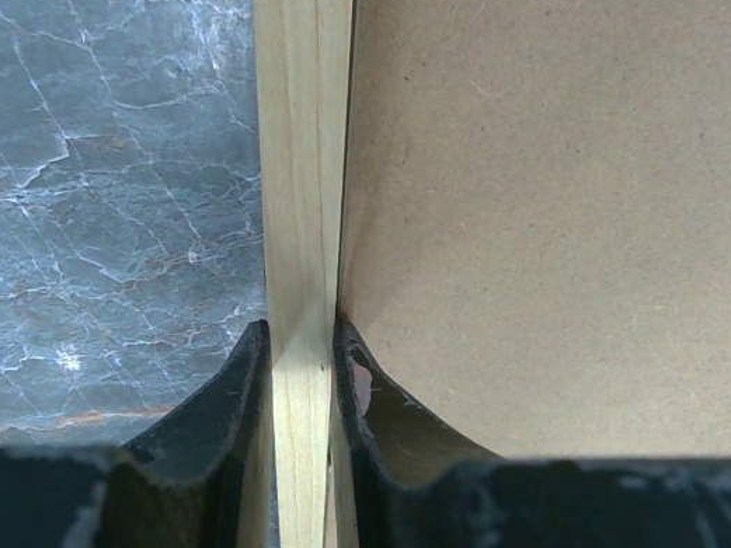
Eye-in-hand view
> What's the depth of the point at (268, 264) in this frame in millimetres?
130 mm.
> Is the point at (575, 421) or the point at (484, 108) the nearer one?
The point at (484, 108).
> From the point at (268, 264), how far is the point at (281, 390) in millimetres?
43 mm.
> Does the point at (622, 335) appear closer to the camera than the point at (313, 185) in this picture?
Nope.
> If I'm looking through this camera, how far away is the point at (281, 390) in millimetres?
158 mm.
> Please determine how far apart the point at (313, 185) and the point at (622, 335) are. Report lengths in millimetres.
84 mm.
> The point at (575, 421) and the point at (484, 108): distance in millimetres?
104 mm.
